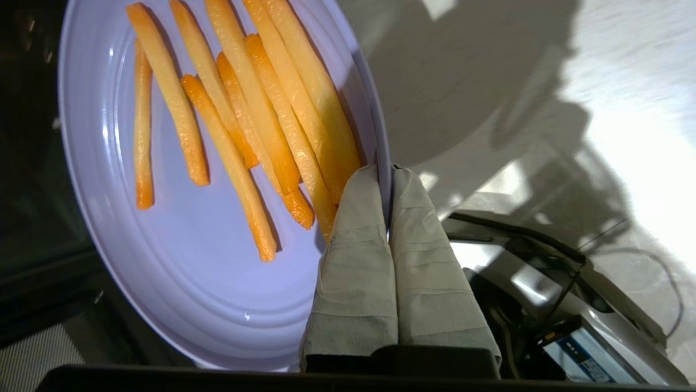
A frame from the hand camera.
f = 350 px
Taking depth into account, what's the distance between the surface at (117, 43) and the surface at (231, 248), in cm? 11.8cm
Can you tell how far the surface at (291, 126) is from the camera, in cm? 14.1cm
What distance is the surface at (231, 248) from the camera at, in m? 0.184m
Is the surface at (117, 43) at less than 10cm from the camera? no
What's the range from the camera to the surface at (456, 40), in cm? 22.1cm
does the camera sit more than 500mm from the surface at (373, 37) no
